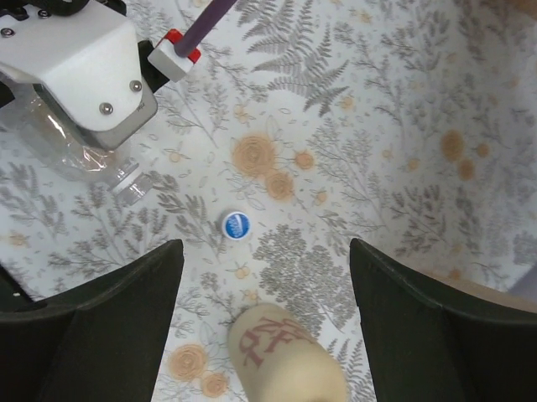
Prompt: Is the tool tip left of the blue cap seen at (x=236, y=225)?
Response: No.

Prompt: Is the gripper going to be short of the blue cap seen at (x=236, y=225) even after moving 6 cm in the direction it points?
Response: Yes.

